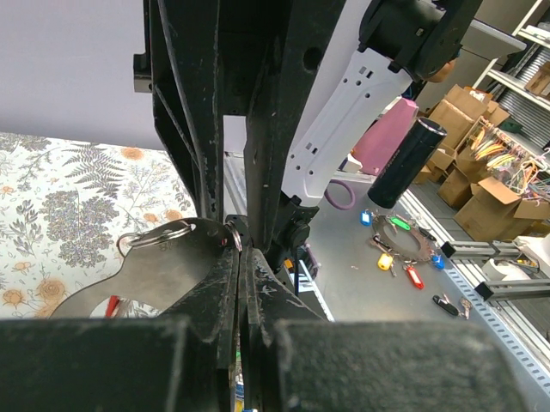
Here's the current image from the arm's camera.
Which lies at the greater depth: the spot at (x=441, y=280) or the spot at (x=399, y=209)?
=> The spot at (x=399, y=209)
What's the depth of the spot at (x=86, y=168) in this frame? Roughly is fine.
=> 24 inches
Using depth, how far is the spot at (x=86, y=168) from the spot at (x=399, y=209)? Roughly is fine.
=> 27 inches
The spot at (x=67, y=281) nearer to the lens than the spot at (x=56, y=139)? Write 1 for yes and 0 for no.
=> 1
From the spot at (x=67, y=281), how far is the spot at (x=441, y=280)? Roughly is fine.
=> 26 inches
